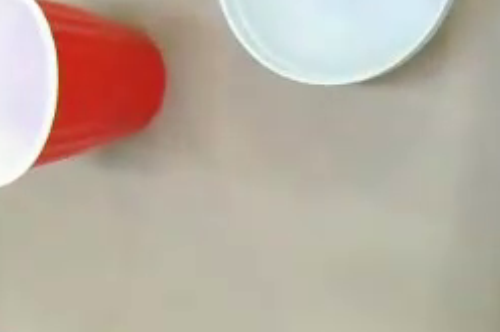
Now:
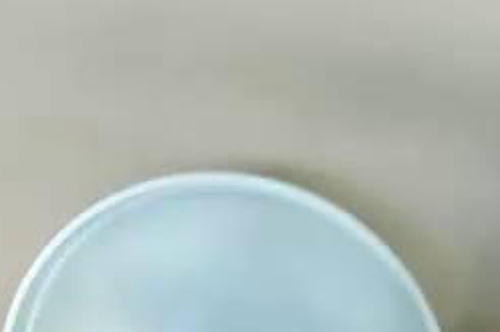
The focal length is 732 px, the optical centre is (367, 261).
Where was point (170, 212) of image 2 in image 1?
out of view
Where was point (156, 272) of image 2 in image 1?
out of view
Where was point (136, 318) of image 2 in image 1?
out of view
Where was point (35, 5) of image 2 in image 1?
out of view
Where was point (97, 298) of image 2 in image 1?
out of view
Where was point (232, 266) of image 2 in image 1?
out of view
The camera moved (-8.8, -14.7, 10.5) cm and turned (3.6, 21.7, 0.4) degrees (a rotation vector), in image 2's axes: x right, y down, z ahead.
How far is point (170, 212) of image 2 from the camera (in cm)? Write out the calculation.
Same point in image 1: out of view, so can't triangulate
Depth by eye ≈ 18.3 cm
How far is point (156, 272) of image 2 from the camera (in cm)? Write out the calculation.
Same point in image 1: out of view, so can't triangulate
Depth by eye ≈ 20.9 cm
